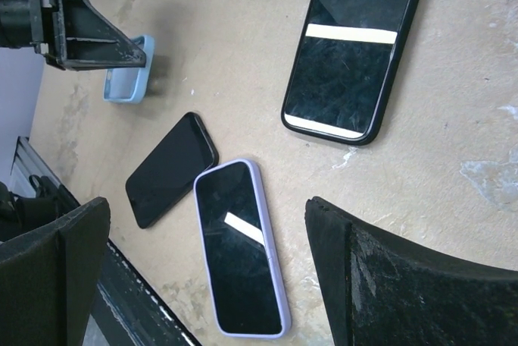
Input: Is the gripper more to the left than the dark phone near x=184, y=155 is?
Output: nope
Input: Tool tip moves 30 cm along its heading. Still short of the dark phone near x=184, y=155 afterwards?
Output: nope
Input: In a straight line, how far is the black phone case near x=364, y=140 from the fingertips in cm? Roughly is fine.
Output: ~13 cm
Input: Please report the left/right offset of the light blue case near x=126, y=80 from the gripper. Use cm. Roughly is fine.
Output: left: 10 cm
Input: Determine if the end effector, advanced 33 cm along its pointing direction, would still be short of the light blue case near x=126, y=80.
Output: nope
